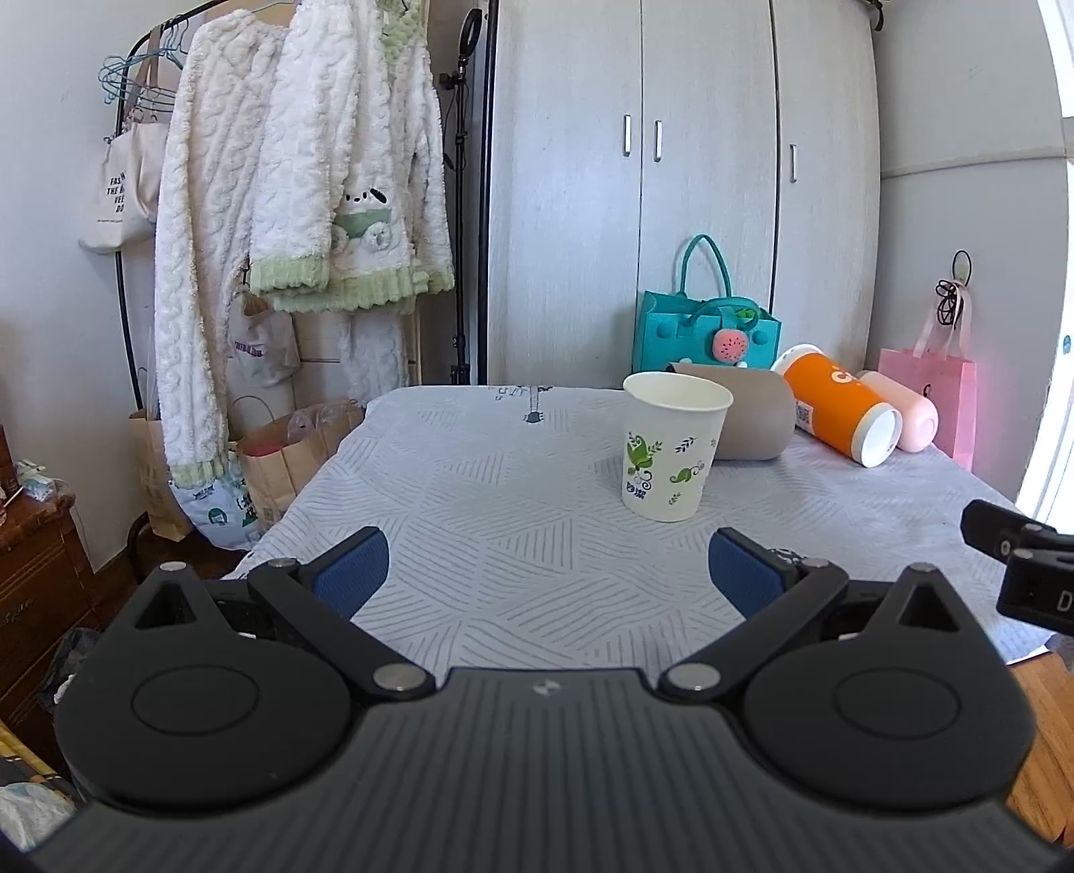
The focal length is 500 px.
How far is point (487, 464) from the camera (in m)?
0.367
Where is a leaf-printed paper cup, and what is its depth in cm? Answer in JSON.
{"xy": [676, 414], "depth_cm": 26.6}
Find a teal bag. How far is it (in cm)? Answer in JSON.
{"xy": [672, 328], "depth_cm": 92.3}
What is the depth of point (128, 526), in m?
1.016
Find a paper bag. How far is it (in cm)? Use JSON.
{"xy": [169, 522], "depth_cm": 100.1}
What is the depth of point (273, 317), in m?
1.110
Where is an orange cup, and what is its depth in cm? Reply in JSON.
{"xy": [840, 410], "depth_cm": 39.1}
